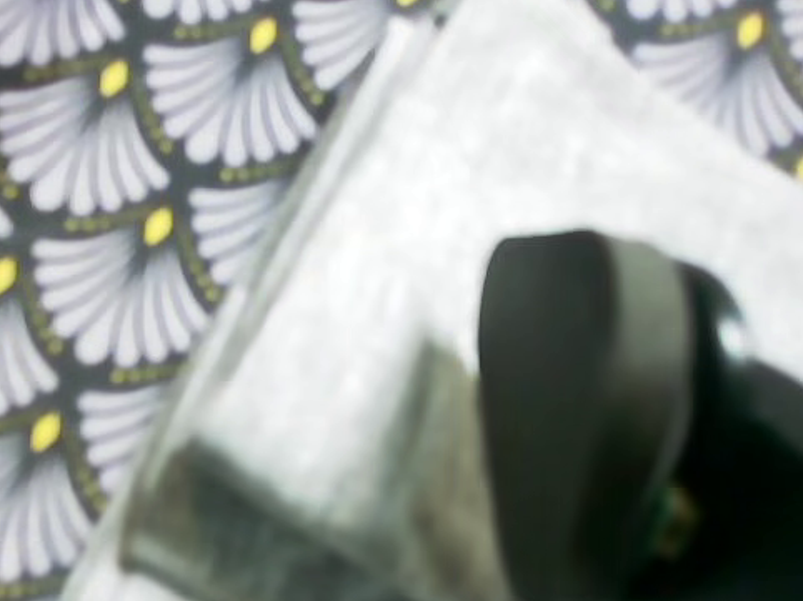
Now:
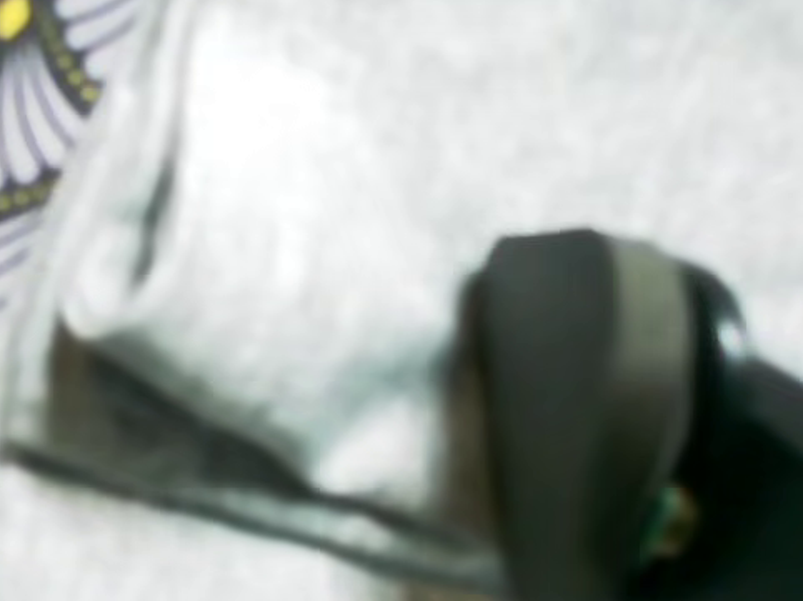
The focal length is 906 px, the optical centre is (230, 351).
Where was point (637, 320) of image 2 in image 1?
on the gripper
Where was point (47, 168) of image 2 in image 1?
[173, 354]
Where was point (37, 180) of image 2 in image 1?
[164, 363]
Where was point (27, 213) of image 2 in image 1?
[154, 389]
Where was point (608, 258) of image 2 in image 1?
on the gripper
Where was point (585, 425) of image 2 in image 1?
on the gripper
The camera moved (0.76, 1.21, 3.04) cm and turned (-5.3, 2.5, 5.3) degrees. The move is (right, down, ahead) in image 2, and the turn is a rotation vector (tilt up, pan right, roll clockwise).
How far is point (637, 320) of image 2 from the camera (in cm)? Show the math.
Match in image 1: it moves with the camera, so can't triangulate
Depth: about 7.5 cm
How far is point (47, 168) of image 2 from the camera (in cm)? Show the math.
Match in image 1: (173, 354)
Lens distortion: small
Corrected for the turn = (173, 354) rotated by (5.3, -2.5, -5.3) degrees = (130, 277)
Parallax in y = 277 - 168 = 109 px
Pixels from centre = 277 - 351 = -74 px
Depth = (focal length * move down - pixels from centre * move ahead) / parallax = (906 * 1.21 - (-74) * 3.04) / 109 = (1096.26 - (-224.96)) / 109 = 1321.22 / 109 = 12.1 cm
